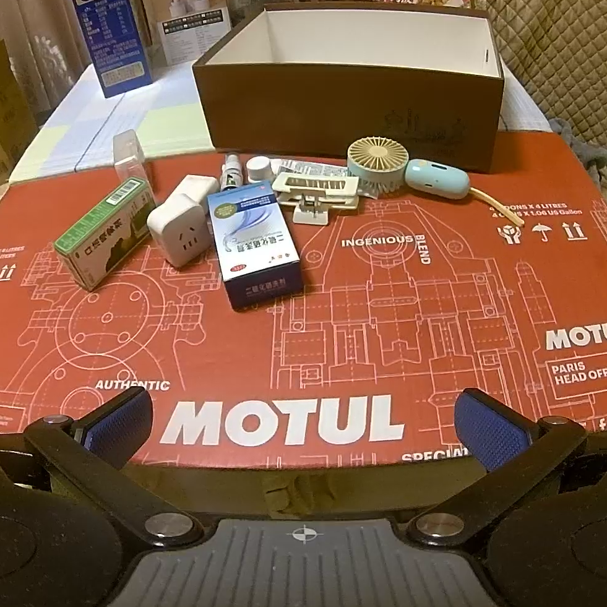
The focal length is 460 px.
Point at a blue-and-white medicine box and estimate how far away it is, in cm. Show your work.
Location: (257, 246)
Opposite edges: (217, 254), (290, 232)
Size in the image = sqrt((290 - 217)**2 + (254 - 232)**2) = 76 px
Physical size ~ 6.4 cm
Distance = focal length * physical size / size in the image = 460 * 6.4 / 76 = 38.7 cm
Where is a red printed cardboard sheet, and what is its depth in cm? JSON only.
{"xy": [367, 348], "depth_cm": 35.6}
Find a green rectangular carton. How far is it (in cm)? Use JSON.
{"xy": [104, 234], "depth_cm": 41.8}
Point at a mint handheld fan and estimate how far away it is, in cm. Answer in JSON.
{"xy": [377, 163], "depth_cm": 45.1}
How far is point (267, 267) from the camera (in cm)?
37.0
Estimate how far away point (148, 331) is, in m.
0.389
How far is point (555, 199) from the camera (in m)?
0.445
